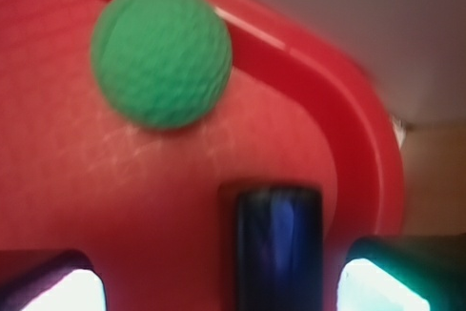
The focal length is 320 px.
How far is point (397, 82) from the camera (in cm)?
10.0
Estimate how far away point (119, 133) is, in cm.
11.0
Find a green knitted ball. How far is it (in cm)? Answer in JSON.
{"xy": [161, 51], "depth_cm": 7.4}
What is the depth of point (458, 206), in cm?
8.9
